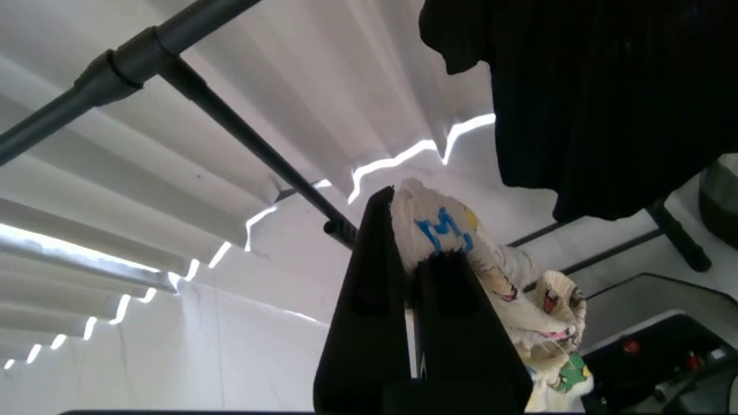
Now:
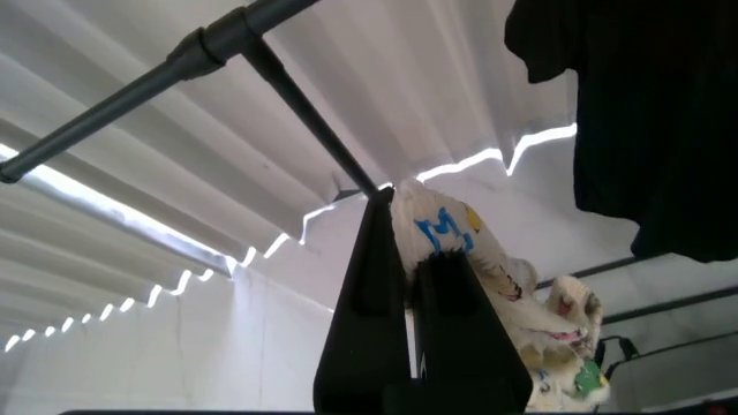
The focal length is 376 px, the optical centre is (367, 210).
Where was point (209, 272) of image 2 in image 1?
[151, 291]
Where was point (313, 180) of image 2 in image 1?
[251, 184]
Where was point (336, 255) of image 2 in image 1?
[284, 256]
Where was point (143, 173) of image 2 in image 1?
[60, 197]
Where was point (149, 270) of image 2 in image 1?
[80, 301]
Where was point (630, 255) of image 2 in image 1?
[553, 221]
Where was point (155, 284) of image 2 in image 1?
[89, 315]
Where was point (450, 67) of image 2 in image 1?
[375, 60]
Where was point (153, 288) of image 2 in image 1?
[88, 320]
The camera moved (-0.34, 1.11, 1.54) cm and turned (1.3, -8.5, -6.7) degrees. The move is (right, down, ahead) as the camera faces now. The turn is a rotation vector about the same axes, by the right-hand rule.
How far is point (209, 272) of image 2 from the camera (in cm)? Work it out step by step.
Match in image 1: (151, 291)
Lens distortion: small
Corrected for the turn = (151, 291) rotated by (-1.3, 8.5, 6.7) degrees = (211, 273)
Disparity in x = 211 - 209 = 2 px, too small to triangulate
Depth ≈ 176.2 cm
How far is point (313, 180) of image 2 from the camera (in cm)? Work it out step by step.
Match in image 1: (251, 184)
Lens distortion: small
Corrected for the turn = (251, 184) rotated by (-1.3, 8.5, 6.7) degrees = (313, 184)
Disparity in y = 184 - 180 = 4 px, too small to triangulate
Depth ≈ 153.3 cm
